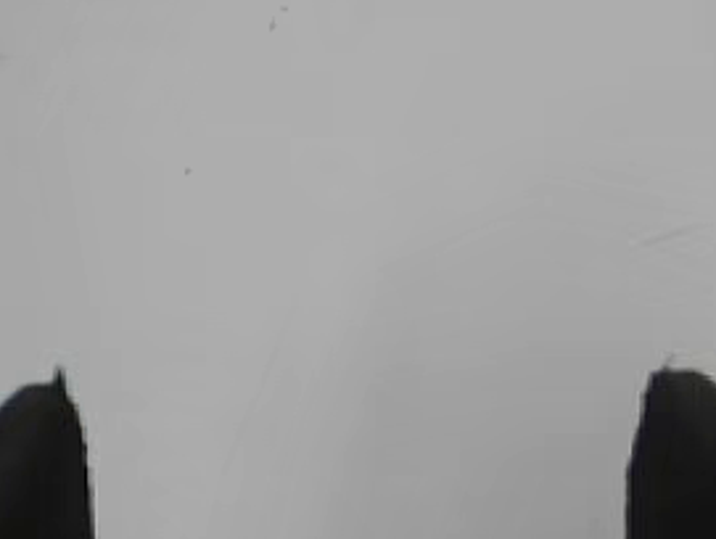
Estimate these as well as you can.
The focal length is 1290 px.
Which is at less depth: the spot at pixel (x=51, y=447) or the spot at pixel (x=355, y=1)?
the spot at pixel (x=51, y=447)
please estimate depth for the spot at pixel (x=379, y=315)
around 366 mm
Depth estimate for the spot at pixel (x=677, y=313), please.
around 368 mm
Determine whether the spot at pixel (x=505, y=318) is located at a distance greater than 600 mm from the camera. (yes/no)
no
Estimate depth: the spot at pixel (x=709, y=204).
around 387 mm
Tell me the distance from the viewpoint to the spot at pixel (x=297, y=19).
around 420 mm
